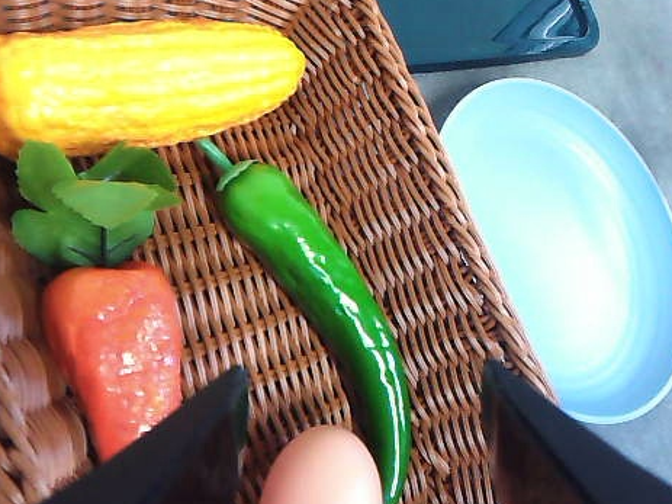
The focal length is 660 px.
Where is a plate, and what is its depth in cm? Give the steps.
Pixel: (569, 208)
Edge pixels: (509, 79), (658, 401)
Size in the image = sqrt((658 - 509)^2 + (401 - 79)^2) = 355 px
True size ≈ 21.2 cm
Distance = focal length * true size / size in the image = 660 * 21.2 / 355 = 39.4 cm
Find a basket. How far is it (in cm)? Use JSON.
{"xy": [353, 138], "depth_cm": 30.7}
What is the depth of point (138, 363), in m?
0.217
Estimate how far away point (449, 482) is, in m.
0.304
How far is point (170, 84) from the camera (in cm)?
23.9
